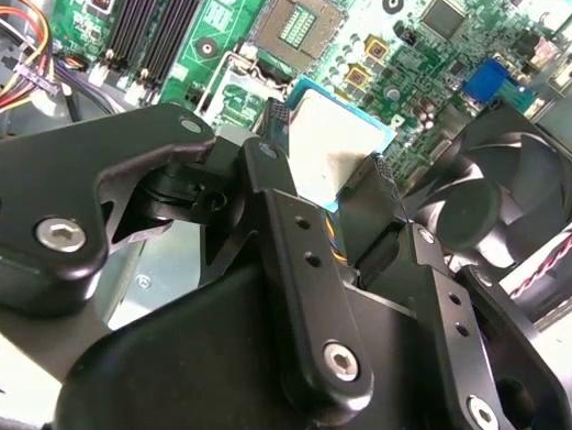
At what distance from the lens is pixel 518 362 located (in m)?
0.11

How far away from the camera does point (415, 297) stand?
10.2 centimetres

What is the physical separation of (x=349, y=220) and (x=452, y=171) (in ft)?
0.36

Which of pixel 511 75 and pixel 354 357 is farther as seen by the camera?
pixel 511 75

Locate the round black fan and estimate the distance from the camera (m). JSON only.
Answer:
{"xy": [504, 199], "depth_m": 0.187}

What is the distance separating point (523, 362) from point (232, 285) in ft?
0.25

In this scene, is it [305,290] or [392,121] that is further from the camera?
[392,121]

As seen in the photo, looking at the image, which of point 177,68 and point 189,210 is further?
point 177,68

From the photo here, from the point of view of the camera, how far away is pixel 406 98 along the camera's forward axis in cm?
26.8

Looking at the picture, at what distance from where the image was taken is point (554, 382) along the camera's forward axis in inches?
3.82

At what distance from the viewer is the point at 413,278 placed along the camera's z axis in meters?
0.11

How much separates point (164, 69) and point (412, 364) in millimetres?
225

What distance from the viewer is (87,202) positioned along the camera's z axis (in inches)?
2.88

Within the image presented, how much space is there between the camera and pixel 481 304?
0.386 ft

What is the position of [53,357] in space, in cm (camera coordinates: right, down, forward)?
(-3.3, 2.1, 6.2)

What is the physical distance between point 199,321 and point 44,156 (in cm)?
4.0

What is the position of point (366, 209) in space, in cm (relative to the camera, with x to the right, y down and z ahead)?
(2.7, -0.2, 14.8)

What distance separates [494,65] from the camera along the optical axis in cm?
25.3
